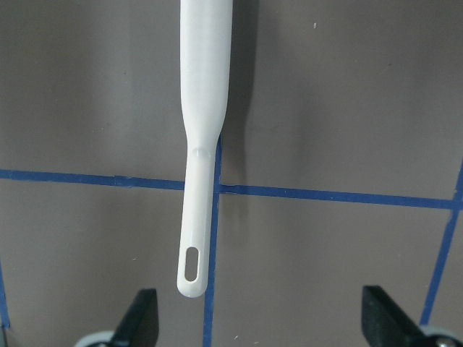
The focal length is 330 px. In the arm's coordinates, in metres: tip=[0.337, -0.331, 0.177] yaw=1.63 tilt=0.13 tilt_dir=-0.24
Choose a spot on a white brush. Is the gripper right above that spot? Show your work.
White brush: at (206, 108)
Going straight down, the gripper lands at: (252, 190)
Offset right in the picture ~ -0.037 m
Offset up in the picture ~ 0.084 m
Picture right, in the arm's axes = (cos(yaw), sin(yaw)) = (cos(1.63), sin(1.63)) = (-0.059, 0.998)
Picture up, in the arm's axes = (-sin(yaw), cos(yaw)) = (-0.998, -0.059)
Move = offset right * picture right + offset up * picture up = -0.037 * (-0.059, 0.998) + 0.084 * (-0.998, -0.059) = (-0.082, -0.042) m
New position = tip + move = (0.337, -0.331) + (-0.082, -0.042) = (0.255, -0.373) m
Distance to move = sqrt((-0.082)**2 + (-0.042)**2) = 0.092 m
Lined up (within 0.02 m)? 0.092 >= 0.02, so no
